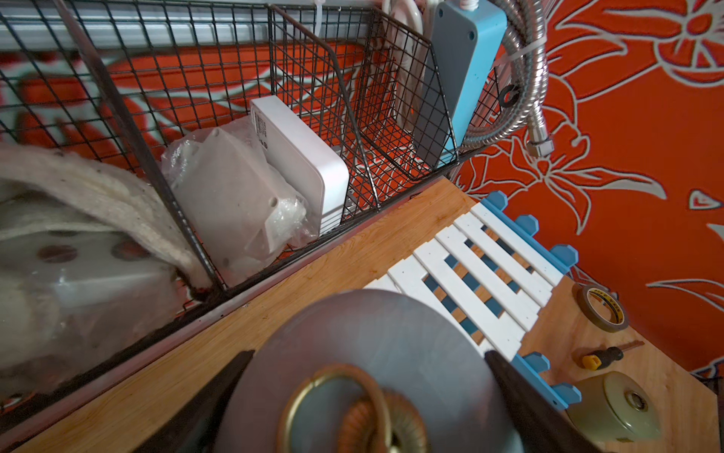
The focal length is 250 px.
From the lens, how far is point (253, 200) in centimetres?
16.5

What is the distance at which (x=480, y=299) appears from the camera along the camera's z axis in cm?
21.0

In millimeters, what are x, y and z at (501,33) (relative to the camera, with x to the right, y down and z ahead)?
(107, -138, 201)

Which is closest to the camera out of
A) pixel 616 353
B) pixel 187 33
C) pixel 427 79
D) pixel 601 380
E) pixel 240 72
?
pixel 187 33

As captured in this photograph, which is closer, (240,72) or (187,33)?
(187,33)

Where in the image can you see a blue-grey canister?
(372, 337)

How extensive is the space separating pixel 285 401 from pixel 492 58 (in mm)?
264

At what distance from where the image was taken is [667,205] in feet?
1.686

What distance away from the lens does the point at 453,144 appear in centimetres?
25.7

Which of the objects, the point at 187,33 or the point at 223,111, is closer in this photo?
the point at 187,33

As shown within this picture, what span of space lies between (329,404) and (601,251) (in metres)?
0.814

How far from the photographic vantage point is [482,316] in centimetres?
19.7

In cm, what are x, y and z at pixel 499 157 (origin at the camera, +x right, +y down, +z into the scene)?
(37.6, -16.2, 71.8)

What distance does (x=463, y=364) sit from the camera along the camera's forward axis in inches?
2.83

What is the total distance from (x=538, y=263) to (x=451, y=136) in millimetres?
144

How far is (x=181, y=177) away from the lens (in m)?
0.188

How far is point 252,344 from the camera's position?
1.294 ft

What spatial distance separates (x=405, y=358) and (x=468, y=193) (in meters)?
0.837
